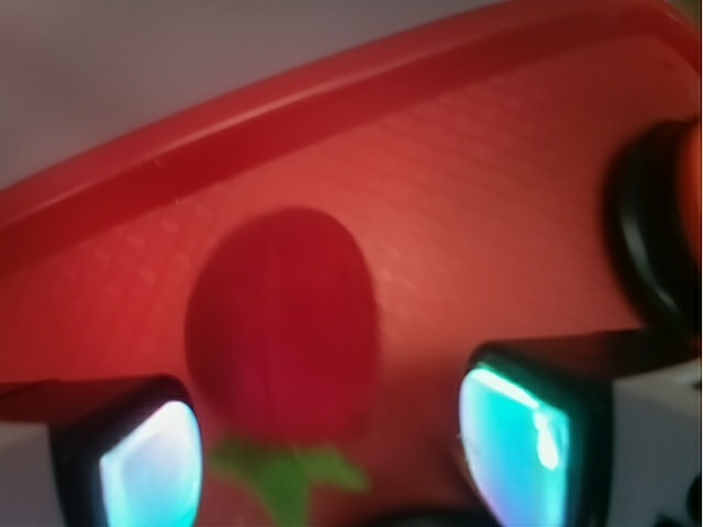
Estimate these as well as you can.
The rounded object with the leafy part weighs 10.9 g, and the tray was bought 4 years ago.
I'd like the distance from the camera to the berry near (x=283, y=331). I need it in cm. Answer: The camera sees the berry near (x=283, y=331) at a depth of 10.7 cm.
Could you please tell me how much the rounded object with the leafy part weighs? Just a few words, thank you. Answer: 10.9 g
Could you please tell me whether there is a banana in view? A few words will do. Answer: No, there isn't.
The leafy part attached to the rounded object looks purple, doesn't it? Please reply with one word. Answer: Green
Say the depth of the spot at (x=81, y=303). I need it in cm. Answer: The camera sees the spot at (x=81, y=303) at a depth of 10.3 cm.
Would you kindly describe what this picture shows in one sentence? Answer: A rounded red object with a green leafy part rests on a textured red tray between two gripper fingers with shiny bluish pads, with a dark rounded object at the right edge.
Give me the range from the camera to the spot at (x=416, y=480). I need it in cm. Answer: The distance from the camera to the spot at (x=416, y=480) is 10.3 cm.
